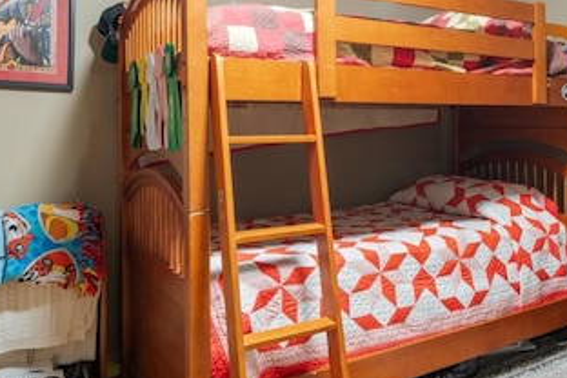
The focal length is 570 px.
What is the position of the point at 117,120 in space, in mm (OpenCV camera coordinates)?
(-743, -326, 2809)

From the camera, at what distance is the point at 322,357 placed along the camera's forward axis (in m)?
2.06

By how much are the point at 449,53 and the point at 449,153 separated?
5.06ft

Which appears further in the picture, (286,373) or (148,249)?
(148,249)

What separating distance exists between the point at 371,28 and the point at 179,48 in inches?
26.7

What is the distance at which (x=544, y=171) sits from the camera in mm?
3038

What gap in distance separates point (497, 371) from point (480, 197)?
0.82m

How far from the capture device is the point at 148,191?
242 centimetres

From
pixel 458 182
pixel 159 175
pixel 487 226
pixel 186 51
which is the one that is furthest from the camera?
pixel 458 182

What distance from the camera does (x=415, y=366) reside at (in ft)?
7.40

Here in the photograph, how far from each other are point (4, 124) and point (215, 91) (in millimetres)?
1287

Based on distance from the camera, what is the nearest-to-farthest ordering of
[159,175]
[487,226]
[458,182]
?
1. [159,175]
2. [487,226]
3. [458,182]

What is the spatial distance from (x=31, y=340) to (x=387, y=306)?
4.36 feet

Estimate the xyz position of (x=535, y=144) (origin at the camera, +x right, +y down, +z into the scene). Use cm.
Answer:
(143, -25, 308)

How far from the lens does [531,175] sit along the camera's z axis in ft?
10.3

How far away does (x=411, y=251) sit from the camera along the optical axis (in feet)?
7.57

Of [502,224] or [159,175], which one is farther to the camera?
[502,224]

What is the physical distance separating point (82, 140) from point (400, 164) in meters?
1.80

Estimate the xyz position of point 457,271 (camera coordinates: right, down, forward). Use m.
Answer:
(0.74, 0.35, 2.38)

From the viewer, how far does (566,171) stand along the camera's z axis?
2860 millimetres

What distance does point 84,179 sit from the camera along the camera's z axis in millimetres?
2803

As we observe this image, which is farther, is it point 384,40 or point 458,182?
point 458,182

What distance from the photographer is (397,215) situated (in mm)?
3025
